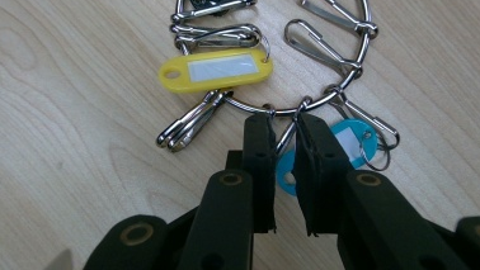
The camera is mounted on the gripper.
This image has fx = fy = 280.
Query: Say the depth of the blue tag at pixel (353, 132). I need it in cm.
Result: 12.1cm
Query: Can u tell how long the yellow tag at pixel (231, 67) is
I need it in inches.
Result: 1.8in
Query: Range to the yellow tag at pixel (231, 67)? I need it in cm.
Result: 11.6cm
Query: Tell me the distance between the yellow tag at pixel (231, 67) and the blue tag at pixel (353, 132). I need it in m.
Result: 0.060m
